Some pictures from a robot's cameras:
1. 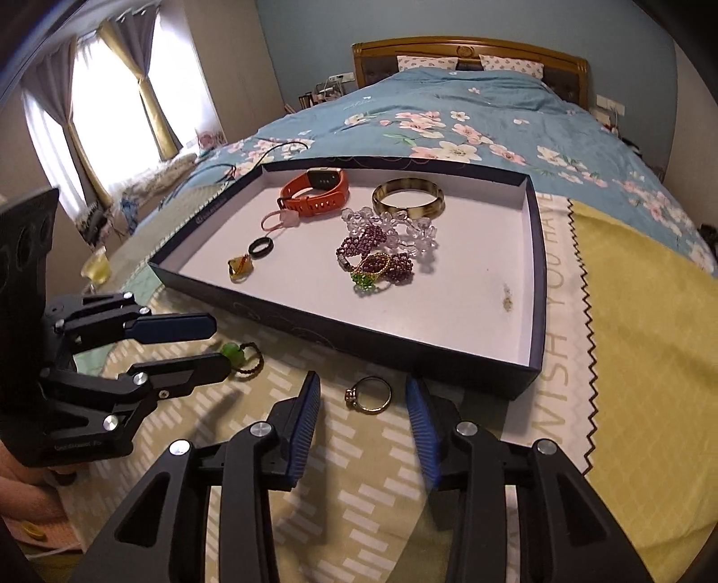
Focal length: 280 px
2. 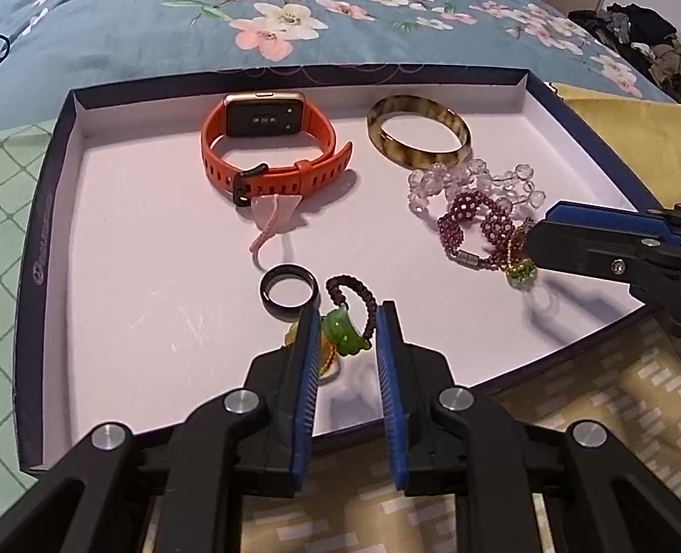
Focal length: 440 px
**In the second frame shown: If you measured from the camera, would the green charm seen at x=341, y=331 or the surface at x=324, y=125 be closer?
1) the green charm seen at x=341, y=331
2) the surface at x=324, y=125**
1) the green charm seen at x=341, y=331

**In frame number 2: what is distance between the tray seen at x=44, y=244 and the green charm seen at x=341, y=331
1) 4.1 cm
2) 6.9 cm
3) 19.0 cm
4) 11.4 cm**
4) 11.4 cm

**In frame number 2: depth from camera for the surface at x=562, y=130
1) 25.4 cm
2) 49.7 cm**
1) 25.4 cm

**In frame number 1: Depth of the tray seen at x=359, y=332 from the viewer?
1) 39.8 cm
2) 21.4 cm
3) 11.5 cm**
3) 11.5 cm

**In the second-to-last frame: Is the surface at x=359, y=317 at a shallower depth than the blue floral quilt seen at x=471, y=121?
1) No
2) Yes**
2) Yes

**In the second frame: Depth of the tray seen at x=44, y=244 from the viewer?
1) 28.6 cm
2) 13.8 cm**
2) 13.8 cm

